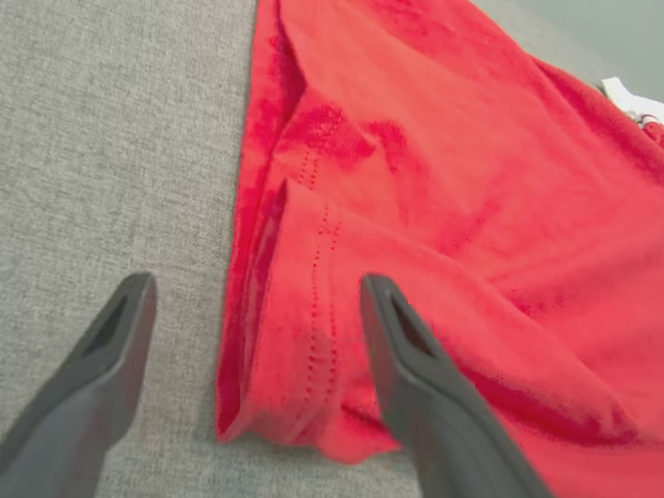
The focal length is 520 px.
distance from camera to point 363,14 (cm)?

23.0 centimeters

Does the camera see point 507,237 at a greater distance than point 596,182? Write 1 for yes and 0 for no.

0

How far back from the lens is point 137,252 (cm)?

12.9 centimeters

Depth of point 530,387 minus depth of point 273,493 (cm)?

4.1 centimeters

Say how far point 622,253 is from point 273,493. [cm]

19.8 centimeters

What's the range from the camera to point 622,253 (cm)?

25.2 centimeters

